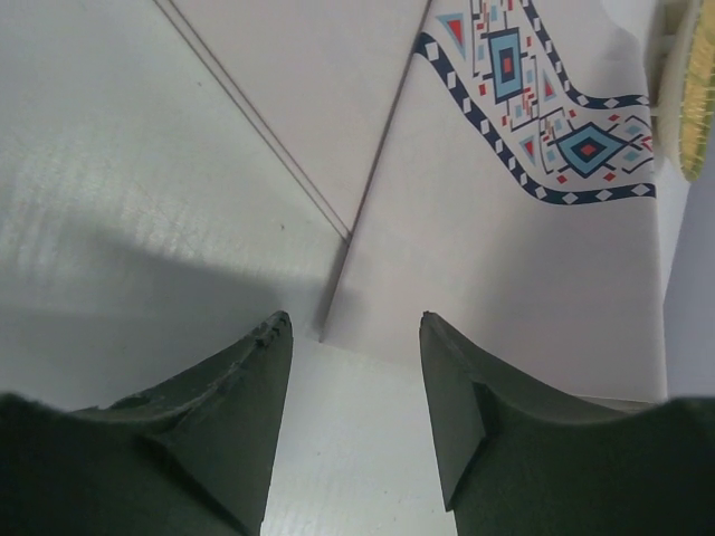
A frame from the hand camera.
### Which object lies further away from the lens, the pale blue-red banded cloth placemat near column 525, row 257 or the surface at column 320, row 183?
a: the pale blue-red banded cloth placemat near column 525, row 257
b: the surface at column 320, row 183
a

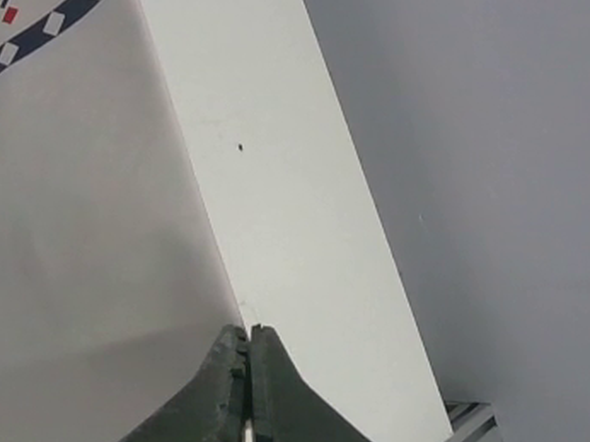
### Which object lies further away from the lens, the surface at column 364, row 350 or the surface at column 19, row 308?
a: the surface at column 364, row 350
b: the surface at column 19, row 308
a

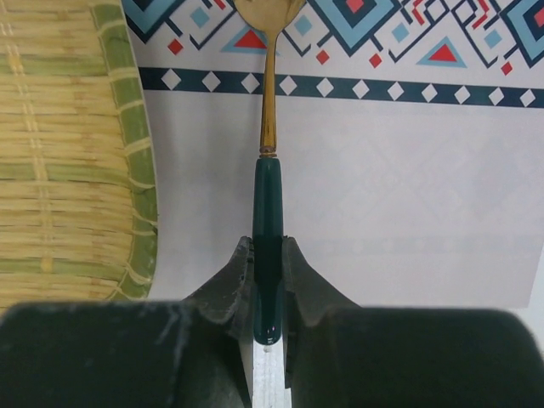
### Which object lies further away from the lens, the gold utensil near column 265, row 195 or the surface at column 497, row 103?
a: the surface at column 497, row 103
b: the gold utensil near column 265, row 195
a

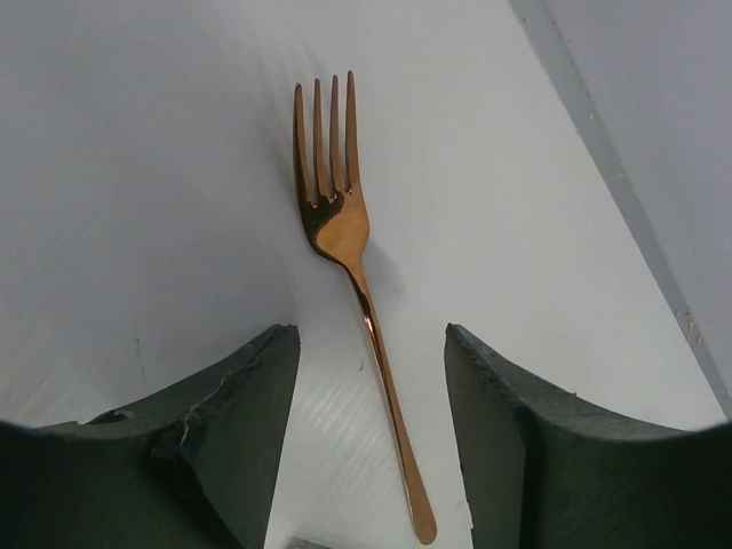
### Which object lies further away from the lens, the surface at column 535, row 159 or the copper fork near column 341, row 223?
a: the surface at column 535, row 159
b: the copper fork near column 341, row 223
a

